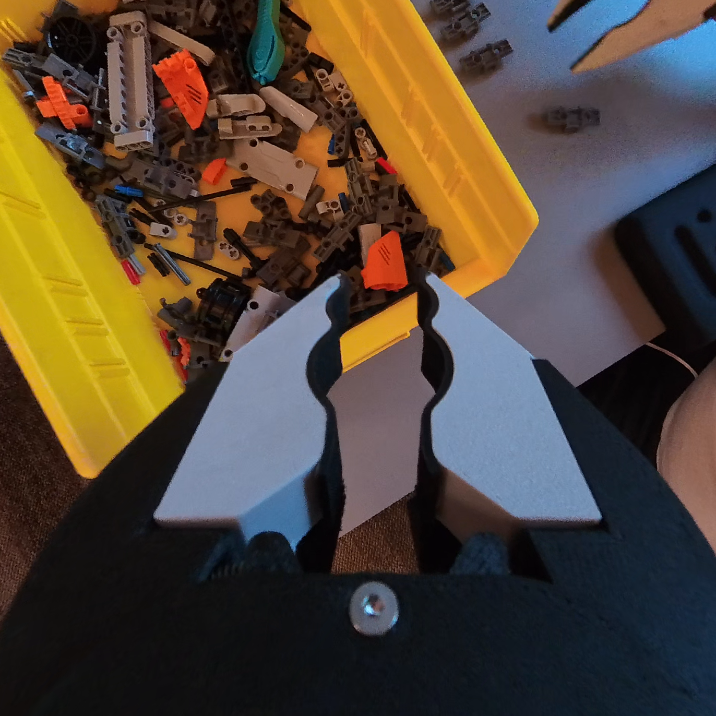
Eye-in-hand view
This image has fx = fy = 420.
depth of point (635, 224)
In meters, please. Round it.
Looks like 0.26 meters.
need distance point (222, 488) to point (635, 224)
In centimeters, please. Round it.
It's about 30 centimeters.
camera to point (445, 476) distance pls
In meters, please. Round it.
Somewhere near 0.07 meters.
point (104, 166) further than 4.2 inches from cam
Yep.
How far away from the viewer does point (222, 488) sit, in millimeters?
I'd estimate 72 millimeters.
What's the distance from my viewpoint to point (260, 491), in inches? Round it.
The camera is 3 inches from point (260, 491).
